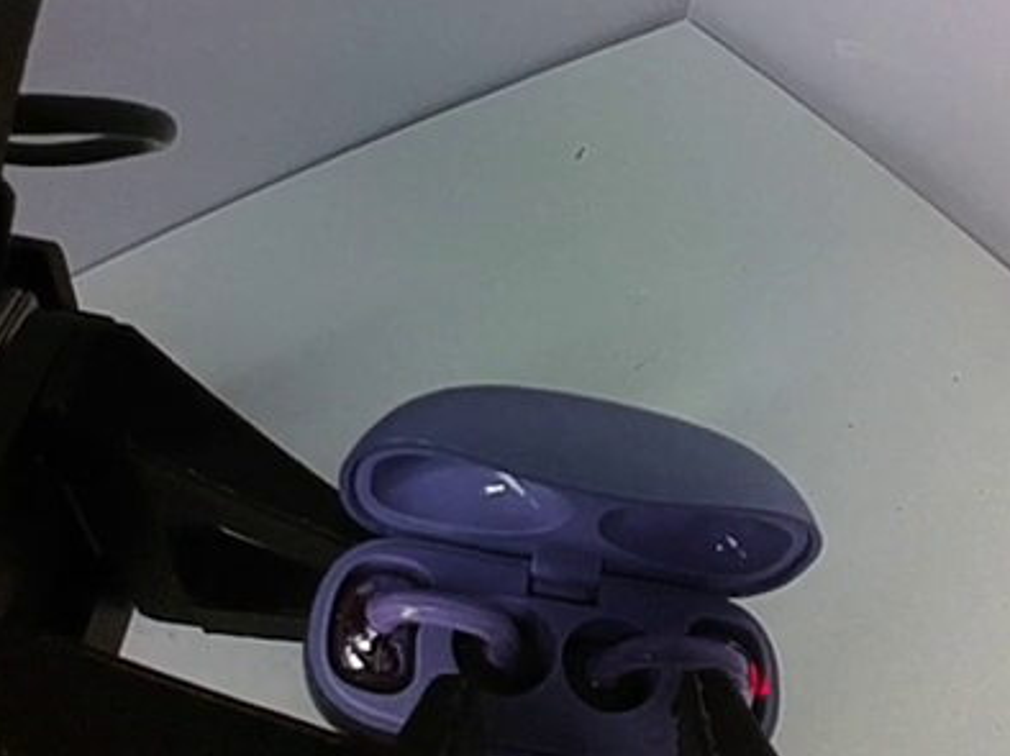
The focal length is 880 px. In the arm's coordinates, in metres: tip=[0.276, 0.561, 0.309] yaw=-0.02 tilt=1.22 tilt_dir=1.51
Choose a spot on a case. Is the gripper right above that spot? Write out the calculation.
Case: at (583, 508)
Spot straight below the gripper: (572, 729)
Error right in the picture ≈ 0.000 m
Error up in the picture ≈ 0.025 m
Picture right, in the arm's axes = (cos(yaw), sin(yaw)) = (cos(-0.02), sin(-0.02)) = (1.000, -0.020)
Picture up, in the arm's axes = (-sin(yaw), cos(yaw)) = (0.020, 1.000)
Move = error right * picture right + error up * picture up = 0.000 * (1.000, -0.020) + 0.025 * (0.020, 1.000) = (0.001, 0.025) m
Goal = tip + move = (0.276, 0.561) + (0.001, 0.025) = (0.277, 0.586) m
Distance to move = sqrt(0.001^2 + 0.025^2) = 0.025 m
Lined up (within 0.02 m)? 0.025 >= 0.02, so no
